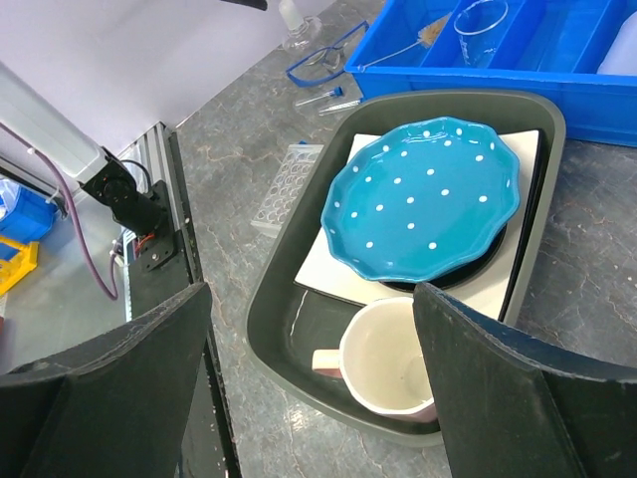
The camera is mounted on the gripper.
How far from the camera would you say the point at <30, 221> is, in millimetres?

853 mm

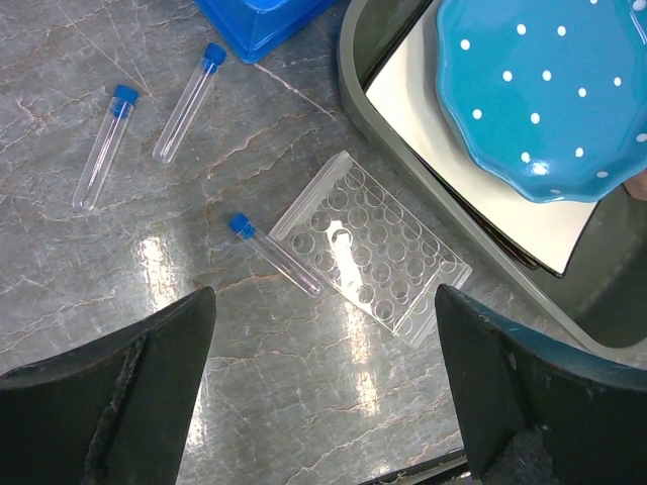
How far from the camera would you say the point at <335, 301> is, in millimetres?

305 mm

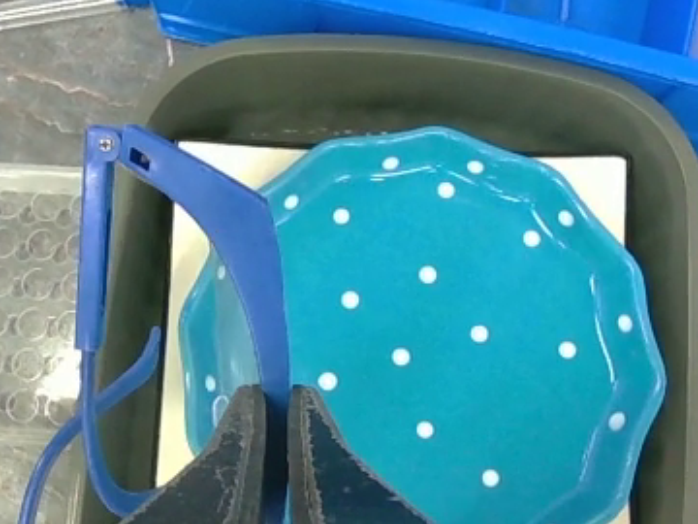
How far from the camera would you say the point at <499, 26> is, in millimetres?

321 mm

